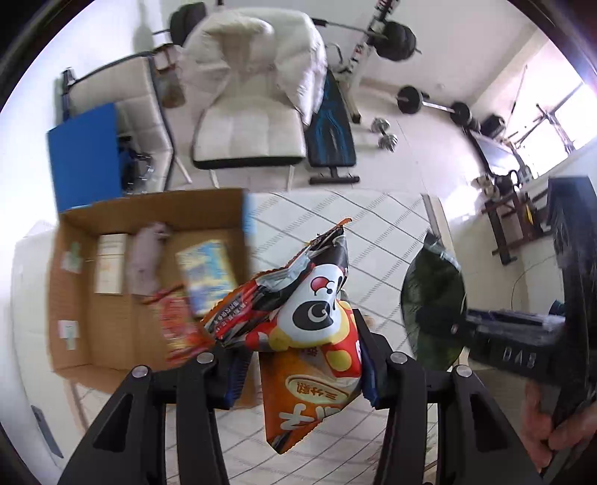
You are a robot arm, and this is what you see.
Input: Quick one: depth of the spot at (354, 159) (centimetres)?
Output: 123.1 centimeters
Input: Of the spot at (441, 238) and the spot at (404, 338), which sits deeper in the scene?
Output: the spot at (441, 238)
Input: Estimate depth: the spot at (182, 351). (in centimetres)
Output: 26.4 centimeters
